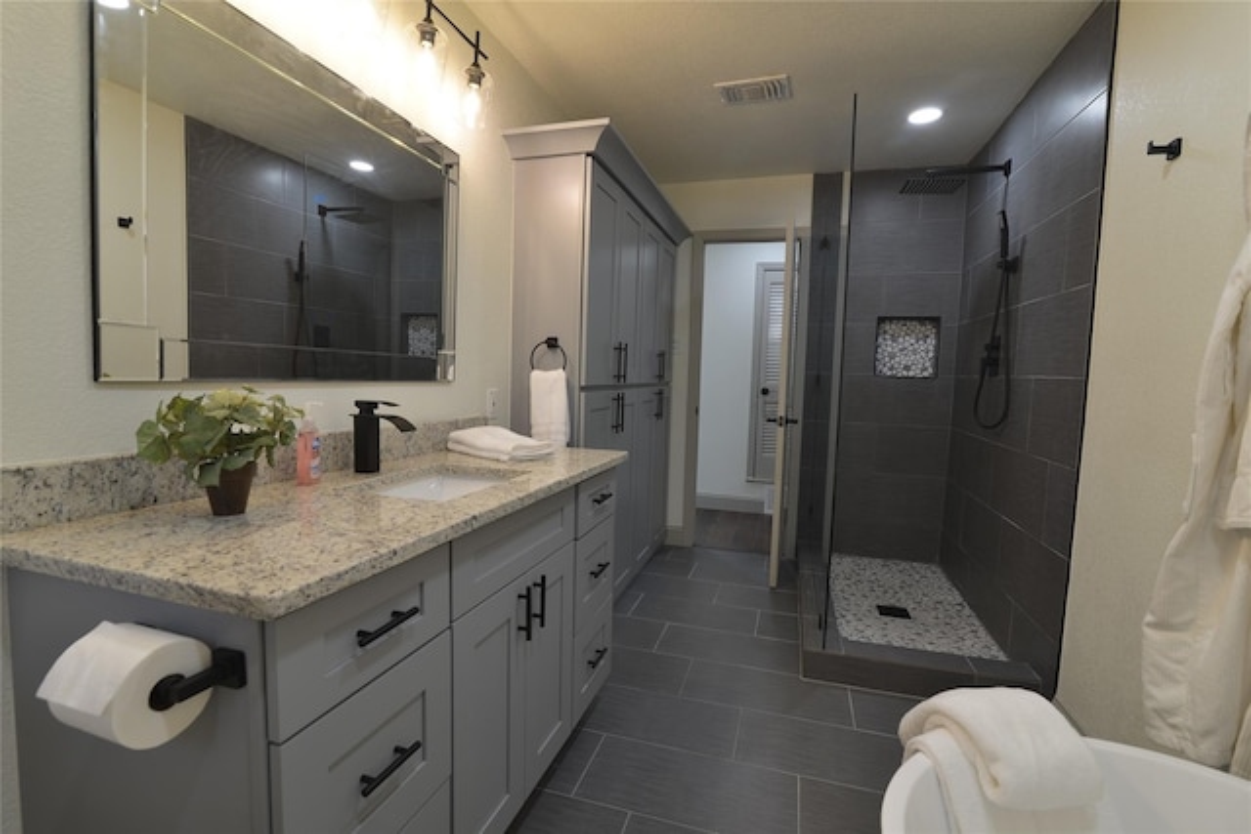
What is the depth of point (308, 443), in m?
1.419
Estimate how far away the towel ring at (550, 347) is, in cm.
240.7
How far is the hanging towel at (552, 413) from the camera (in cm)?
233.8
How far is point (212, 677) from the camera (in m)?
0.747
